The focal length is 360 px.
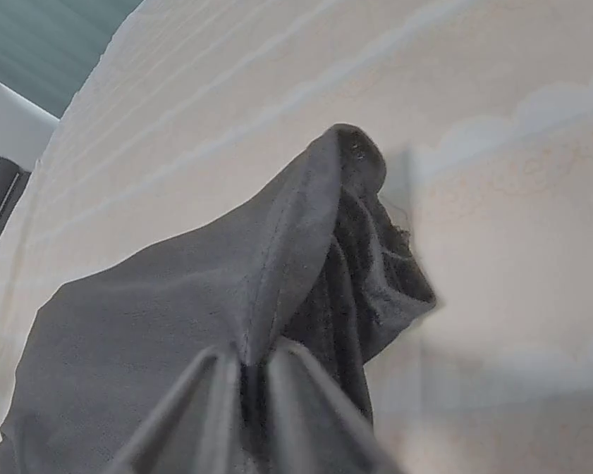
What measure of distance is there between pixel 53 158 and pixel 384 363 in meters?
0.879

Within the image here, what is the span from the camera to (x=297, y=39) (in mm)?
226

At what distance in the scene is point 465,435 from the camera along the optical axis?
0.095 meters

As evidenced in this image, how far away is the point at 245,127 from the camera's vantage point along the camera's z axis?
22.5 centimetres

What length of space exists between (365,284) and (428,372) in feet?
0.107

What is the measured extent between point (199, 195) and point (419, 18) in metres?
0.166

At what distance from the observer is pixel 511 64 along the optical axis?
0.392ft

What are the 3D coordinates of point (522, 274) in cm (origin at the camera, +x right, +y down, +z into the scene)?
(6.5, 1.3, 10.0)

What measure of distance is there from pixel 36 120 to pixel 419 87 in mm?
2704

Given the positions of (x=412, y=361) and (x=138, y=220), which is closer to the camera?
(x=412, y=361)

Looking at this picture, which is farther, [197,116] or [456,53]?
[197,116]

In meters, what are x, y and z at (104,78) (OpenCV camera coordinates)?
(-0.467, -0.375, 0.755)

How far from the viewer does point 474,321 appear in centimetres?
10.5

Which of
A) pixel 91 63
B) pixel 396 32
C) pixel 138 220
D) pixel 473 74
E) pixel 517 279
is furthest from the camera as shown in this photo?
pixel 91 63

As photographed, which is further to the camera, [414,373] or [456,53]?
[456,53]

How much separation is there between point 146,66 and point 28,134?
2.183m

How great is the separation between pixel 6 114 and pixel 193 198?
8.399ft

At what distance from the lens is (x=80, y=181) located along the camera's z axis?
1.530ft

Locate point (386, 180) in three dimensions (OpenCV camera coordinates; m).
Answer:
(0.035, -0.021, 0.141)

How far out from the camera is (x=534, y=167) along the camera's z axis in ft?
0.347

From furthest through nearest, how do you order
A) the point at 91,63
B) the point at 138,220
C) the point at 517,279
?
the point at 91,63, the point at 138,220, the point at 517,279

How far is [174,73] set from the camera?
37.6cm

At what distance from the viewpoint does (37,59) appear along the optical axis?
1.666 metres
